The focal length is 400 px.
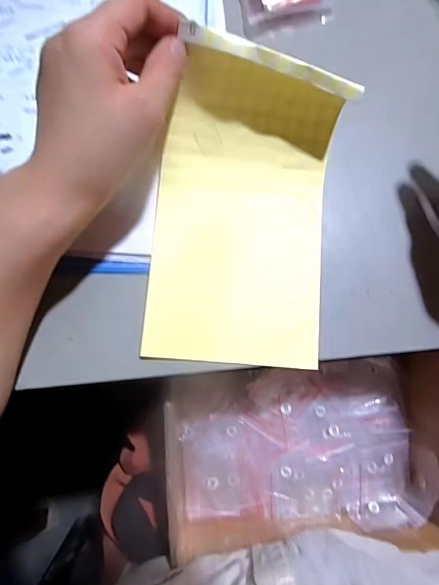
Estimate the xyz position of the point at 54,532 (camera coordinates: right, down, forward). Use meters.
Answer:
(-0.406, 0.584, 1.013)

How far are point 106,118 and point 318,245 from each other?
0.17m

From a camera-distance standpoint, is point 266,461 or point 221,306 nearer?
point 221,306

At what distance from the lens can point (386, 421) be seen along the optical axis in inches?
15.99

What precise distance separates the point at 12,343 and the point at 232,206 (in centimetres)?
17.7

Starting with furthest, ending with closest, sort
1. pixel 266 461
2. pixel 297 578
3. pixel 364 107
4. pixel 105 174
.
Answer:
pixel 266 461 > pixel 364 107 > pixel 297 578 > pixel 105 174

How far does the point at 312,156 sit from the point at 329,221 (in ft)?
0.17

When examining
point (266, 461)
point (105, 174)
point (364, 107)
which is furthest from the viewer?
point (266, 461)

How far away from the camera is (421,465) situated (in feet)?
1.32

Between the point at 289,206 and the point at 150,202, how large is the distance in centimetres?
10.5

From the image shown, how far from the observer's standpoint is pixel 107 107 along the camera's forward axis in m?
0.20

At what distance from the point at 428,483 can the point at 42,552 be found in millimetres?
977

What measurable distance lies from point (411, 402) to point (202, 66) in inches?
14.06

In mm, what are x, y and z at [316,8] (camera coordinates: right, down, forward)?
(81, -241, 323)

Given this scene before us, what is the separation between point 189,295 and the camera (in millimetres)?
294

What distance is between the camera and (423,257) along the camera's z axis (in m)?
0.30

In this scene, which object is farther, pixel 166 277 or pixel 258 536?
pixel 258 536

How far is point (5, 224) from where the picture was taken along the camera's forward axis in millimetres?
213

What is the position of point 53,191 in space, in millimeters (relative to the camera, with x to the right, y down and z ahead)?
(-89, -55, 211)

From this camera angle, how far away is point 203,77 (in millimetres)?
259

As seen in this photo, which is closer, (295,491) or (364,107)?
(364,107)

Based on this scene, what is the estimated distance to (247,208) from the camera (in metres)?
0.30

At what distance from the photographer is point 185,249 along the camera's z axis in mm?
293
